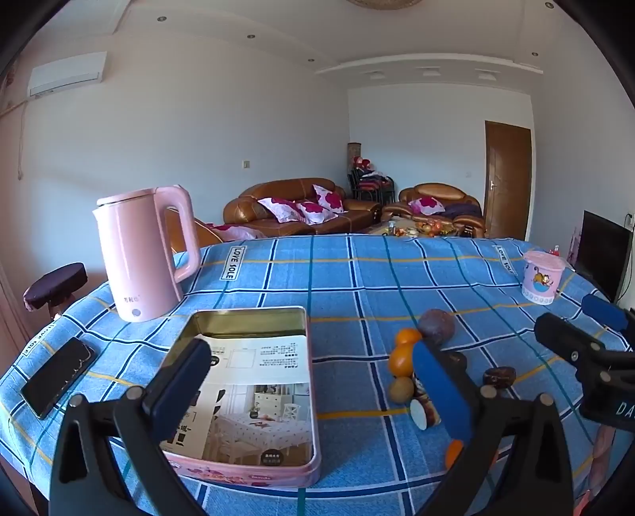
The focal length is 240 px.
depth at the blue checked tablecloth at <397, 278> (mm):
423
